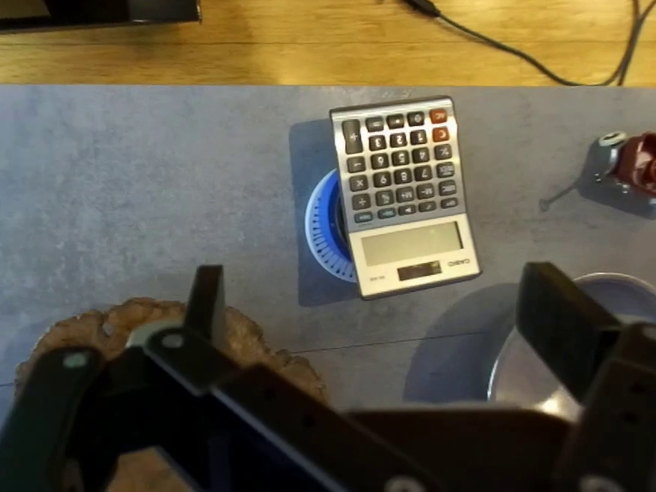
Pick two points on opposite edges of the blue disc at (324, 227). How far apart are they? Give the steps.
Real span ≈ 7.8 cm
Endpoints: (317, 183), (333, 275)
Apparent span = √((333 - 317)² + (275 - 183)²) = 93 px
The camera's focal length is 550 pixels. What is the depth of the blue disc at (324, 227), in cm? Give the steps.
Depth = focal length · real span / apparent span = 550 · 7.8 / 93 = 46.1 cm
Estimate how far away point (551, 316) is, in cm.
14.1
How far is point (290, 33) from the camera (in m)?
1.219
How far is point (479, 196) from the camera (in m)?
0.489
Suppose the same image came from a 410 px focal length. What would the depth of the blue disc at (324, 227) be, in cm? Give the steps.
Depth = focal length · real span / apparent span = 410 · 7.8 / 93 = 34.4 cm
